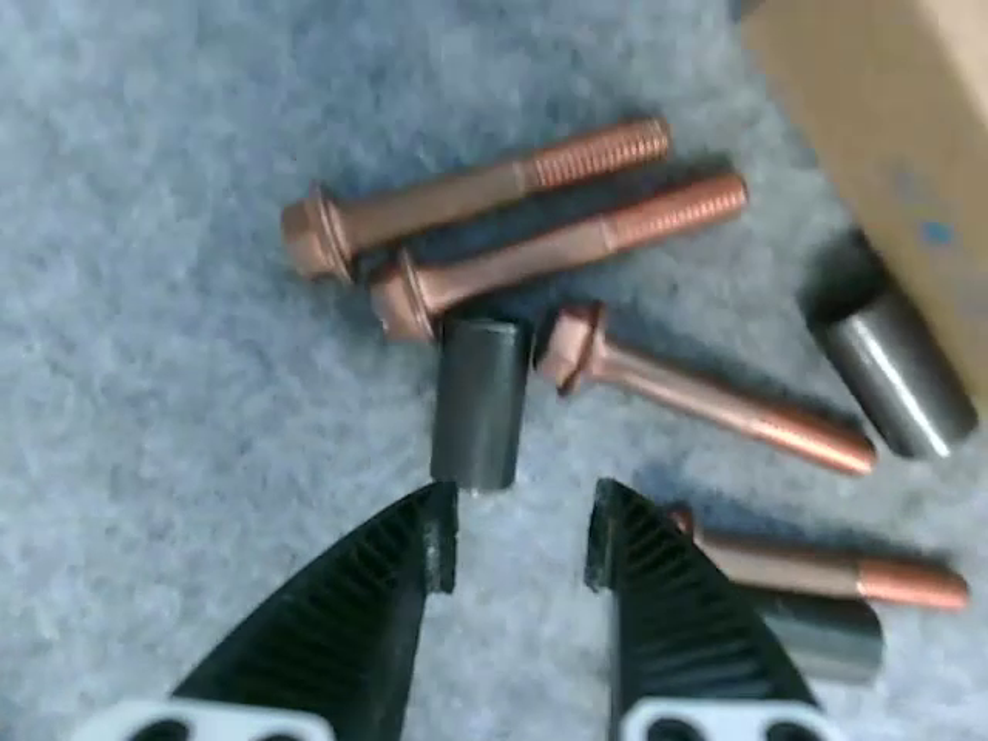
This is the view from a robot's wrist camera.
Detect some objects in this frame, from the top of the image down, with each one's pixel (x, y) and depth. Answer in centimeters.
brown cardboard box: [889, 96]; 10.2 cm
copper flange bolt: [321, 235]; 12.8 cm
copper flange bolt: [406, 297]; 13.1 cm
copper flange bolt: [579, 349]; 13.4 cm
black metal cylinder: [886, 354]; 13.2 cm
black metal cylinder: [483, 369]; 13.4 cm
copper flange bolt: [749, 561]; 14.8 cm
black metal cylinder: [842, 641]; 14.7 cm

